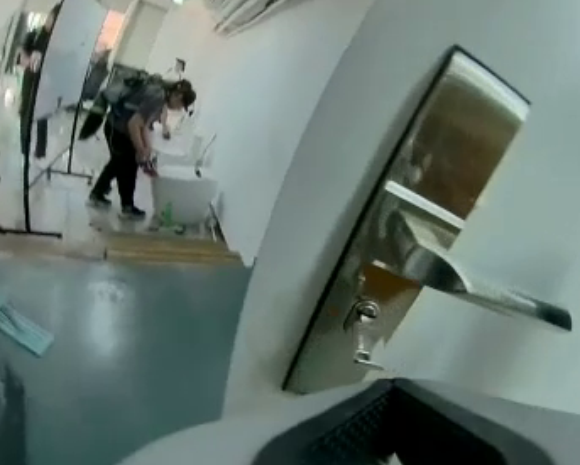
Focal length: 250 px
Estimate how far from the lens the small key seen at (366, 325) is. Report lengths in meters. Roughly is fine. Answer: 0.18
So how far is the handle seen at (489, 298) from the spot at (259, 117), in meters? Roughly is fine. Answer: 2.59
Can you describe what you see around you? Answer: I'm close to a pale door with a shiny metal handle plate, and a key is in the lock below the lever. Beyond it is a bright room with white walls, where a person in dark clothes leans over a white container. Part of a black gripper shows at the bottom of my view.
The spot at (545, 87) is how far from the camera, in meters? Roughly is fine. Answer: 0.11
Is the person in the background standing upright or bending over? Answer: The person is bending forward.
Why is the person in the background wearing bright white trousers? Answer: They aren't; the trousers are black.
